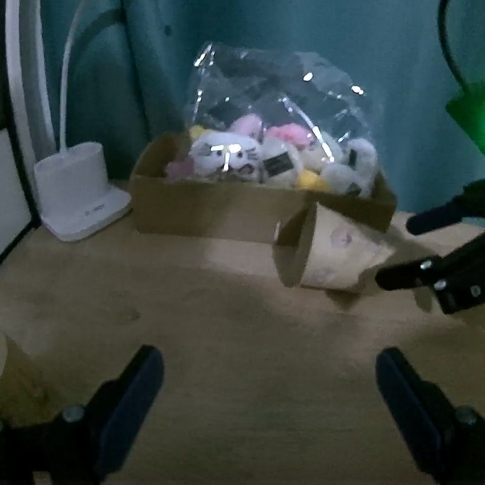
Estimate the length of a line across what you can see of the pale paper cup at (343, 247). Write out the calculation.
True span ≈ 5.9 cm
Edge pixels: (324, 288), (355, 222)
Span in pixels = √((355 − 324)² + (288 − 222)²) = 73 px
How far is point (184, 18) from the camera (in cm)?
24.7
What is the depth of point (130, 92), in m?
0.284
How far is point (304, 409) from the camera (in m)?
0.184
